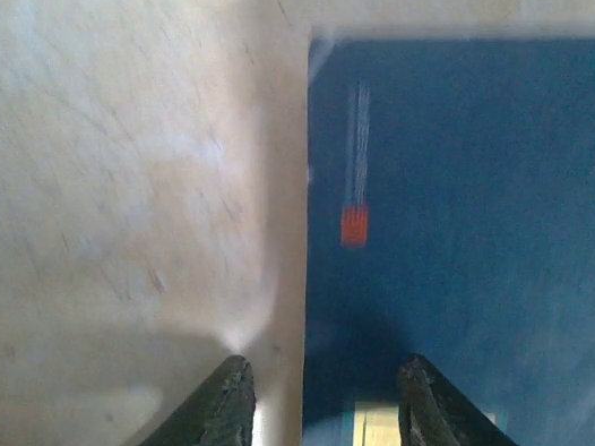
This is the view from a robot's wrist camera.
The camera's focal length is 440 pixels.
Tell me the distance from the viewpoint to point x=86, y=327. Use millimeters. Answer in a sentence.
It's roughly 79 mm from the lens.
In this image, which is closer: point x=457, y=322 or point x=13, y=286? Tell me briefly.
Going with point x=13, y=286.
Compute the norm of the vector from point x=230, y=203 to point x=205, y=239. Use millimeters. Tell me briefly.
Just about 9 mm.
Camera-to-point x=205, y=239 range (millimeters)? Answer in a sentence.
That's 90 mm.
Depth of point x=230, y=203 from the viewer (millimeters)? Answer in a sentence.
It's about 93 mm away.
